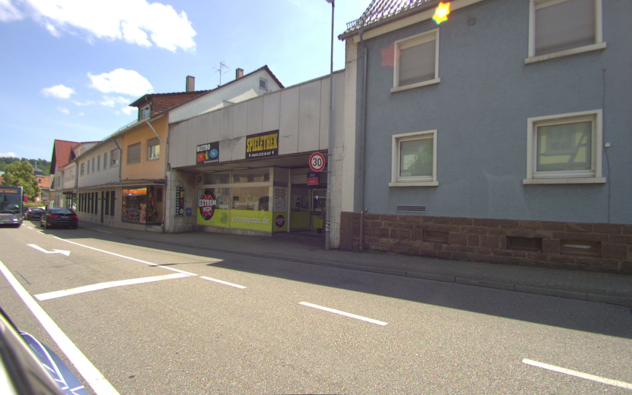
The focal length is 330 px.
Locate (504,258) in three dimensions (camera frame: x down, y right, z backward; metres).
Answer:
(1.40, 4.49, -7.64)

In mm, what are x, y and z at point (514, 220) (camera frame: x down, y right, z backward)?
(529, 4656, -7508)

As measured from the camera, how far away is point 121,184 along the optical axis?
20813mm

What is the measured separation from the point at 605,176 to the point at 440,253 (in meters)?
3.72

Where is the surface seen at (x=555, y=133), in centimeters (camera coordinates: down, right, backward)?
(-137, 546, -735)

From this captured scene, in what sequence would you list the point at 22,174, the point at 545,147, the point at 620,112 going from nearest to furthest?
the point at 620,112 → the point at 545,147 → the point at 22,174

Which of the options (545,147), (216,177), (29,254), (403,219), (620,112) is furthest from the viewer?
(216,177)

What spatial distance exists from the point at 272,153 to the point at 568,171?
30.1ft

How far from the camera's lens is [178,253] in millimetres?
11593

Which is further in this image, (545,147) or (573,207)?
(545,147)

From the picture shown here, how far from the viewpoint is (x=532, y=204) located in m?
7.38

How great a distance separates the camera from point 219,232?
17.7 metres

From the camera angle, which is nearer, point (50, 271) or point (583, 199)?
point (583, 199)

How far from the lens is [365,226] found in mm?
9960

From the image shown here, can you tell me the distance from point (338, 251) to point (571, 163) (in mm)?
6296

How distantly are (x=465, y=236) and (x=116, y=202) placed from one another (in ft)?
81.1

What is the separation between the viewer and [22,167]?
77.5m

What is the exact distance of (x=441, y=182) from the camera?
28.4ft

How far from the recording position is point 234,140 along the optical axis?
1468 centimetres

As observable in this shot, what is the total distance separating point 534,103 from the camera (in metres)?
7.41

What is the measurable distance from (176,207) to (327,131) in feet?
37.3

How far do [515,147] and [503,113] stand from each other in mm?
873

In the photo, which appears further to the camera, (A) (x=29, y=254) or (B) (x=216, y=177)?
(B) (x=216, y=177)
